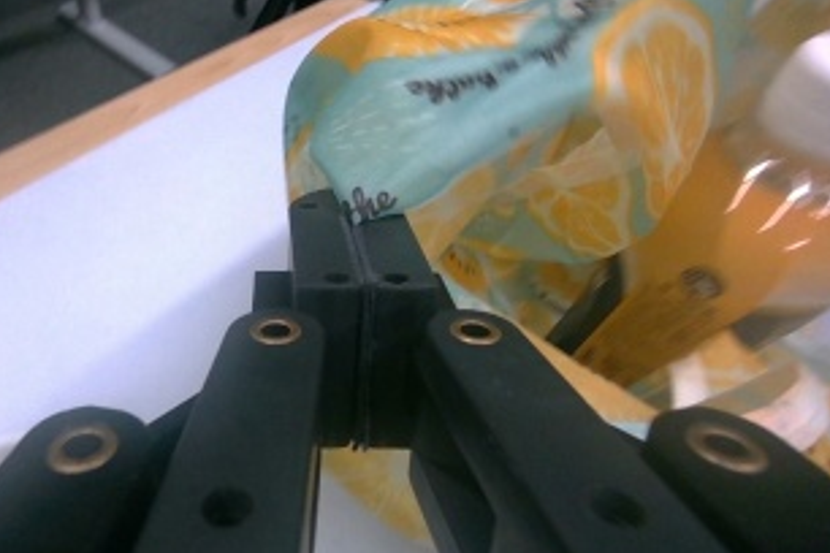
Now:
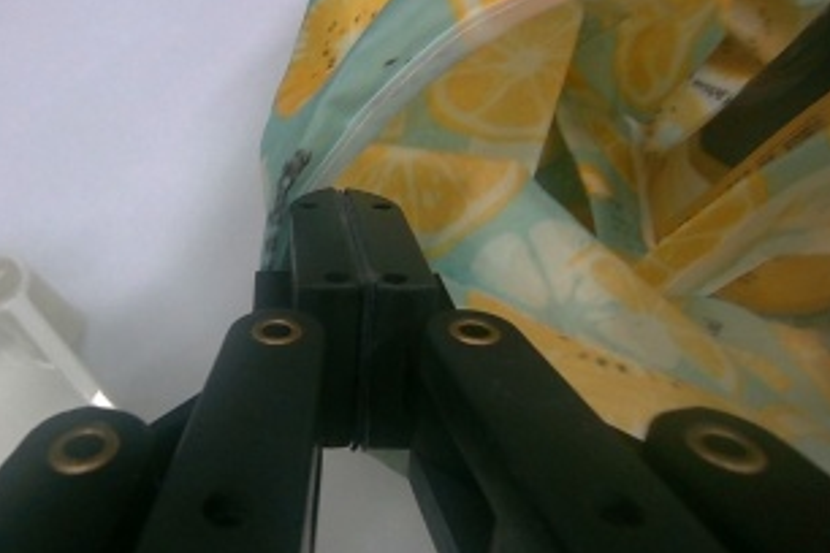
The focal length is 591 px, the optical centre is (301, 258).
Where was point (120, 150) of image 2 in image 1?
[141, 344]
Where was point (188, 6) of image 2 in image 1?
[190, 233]
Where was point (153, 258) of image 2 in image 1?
hidden
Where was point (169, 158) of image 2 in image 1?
[178, 350]
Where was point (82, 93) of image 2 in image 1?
[110, 299]
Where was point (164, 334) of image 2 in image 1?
hidden
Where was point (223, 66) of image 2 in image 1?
[218, 280]
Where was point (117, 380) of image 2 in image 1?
hidden
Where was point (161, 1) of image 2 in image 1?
[170, 228]
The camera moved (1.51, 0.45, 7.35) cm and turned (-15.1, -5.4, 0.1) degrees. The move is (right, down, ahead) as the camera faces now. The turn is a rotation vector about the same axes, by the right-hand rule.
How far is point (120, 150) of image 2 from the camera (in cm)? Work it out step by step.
Same point in image 1: (141, 344)
Lens distortion: small
Corrected for the turn = (141, 344) rotated by (15.1, 5.4, -0.1) degrees = (200, 187)
Disparity in x = 200 − 120 = 80 px
Pixels from centre = 200 − 301 = -101 px
Depth = (focal length × move right − pixels from centre × move ahead) ÷ disparity = (591 × 1.51 − (-101) × 7.35) ÷ 80 = (892.41 − (-742.35)) ÷ 80 = 1634.76 ÷ 80 = 20.4 cm
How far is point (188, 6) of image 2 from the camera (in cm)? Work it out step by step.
Same point in image 1: (190, 233)
Lens distortion: small
Corrected for the turn = (190, 233) rotated by (15.1, 5.4, -0.1) degrees = (243, 73)
Disparity in y = 73 − 6 = 67 px
Pixels from centre = 73 − 258 = -185 px
Depth = (focal length × move down − pixels from centre × move ahead) ÷ disparity = (591 × 0.45 − (-185) × 7.35) ÷ 67 = (265.95 − (-1359.75)) ÷ 67 = 1625.7 ÷ 67 = 24.3 cm
